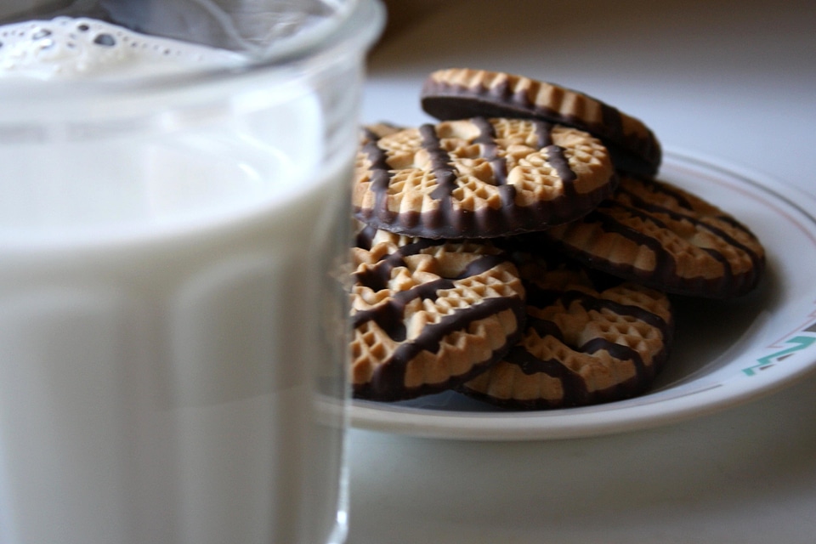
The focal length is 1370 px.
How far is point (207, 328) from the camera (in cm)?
21.7
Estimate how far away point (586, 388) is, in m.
0.296
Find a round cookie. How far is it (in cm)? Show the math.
Position in the image: (479, 178)
Endpoints: (354, 186), (612, 171)
Size in the image = sqrt((612 - 354)^2 + (186 - 171)^2) = 258 px
Physical size ≈ 6.0 cm
Depth = focal length * physical size / size in the image = 1370 * 6.0 / 258 = 31.9 cm
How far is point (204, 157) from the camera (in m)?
0.221
